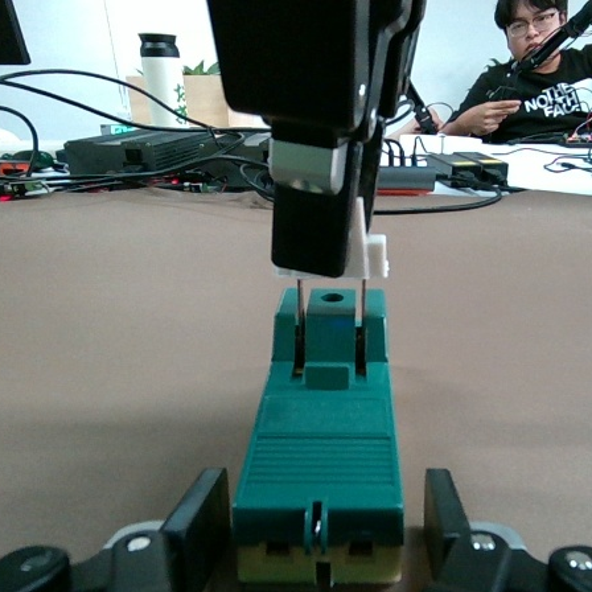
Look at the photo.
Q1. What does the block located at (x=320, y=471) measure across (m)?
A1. 0.042

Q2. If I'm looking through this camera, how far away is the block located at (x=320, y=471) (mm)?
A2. 137

